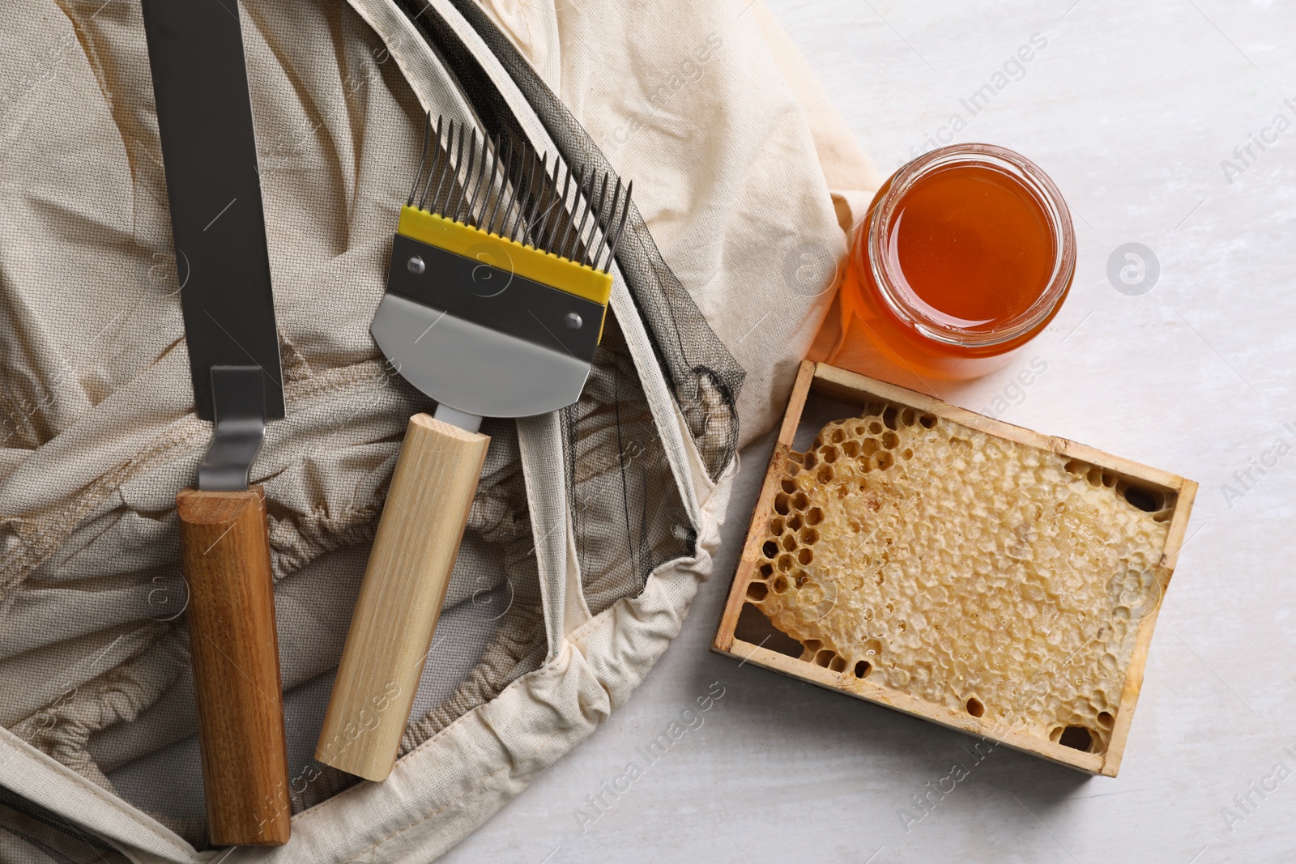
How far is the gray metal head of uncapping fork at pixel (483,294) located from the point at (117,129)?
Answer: 12.9 cm
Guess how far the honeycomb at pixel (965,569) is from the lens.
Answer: 36.0 cm
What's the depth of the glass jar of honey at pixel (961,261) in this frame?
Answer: 35.5 cm
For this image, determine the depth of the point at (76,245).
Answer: 33.3 cm
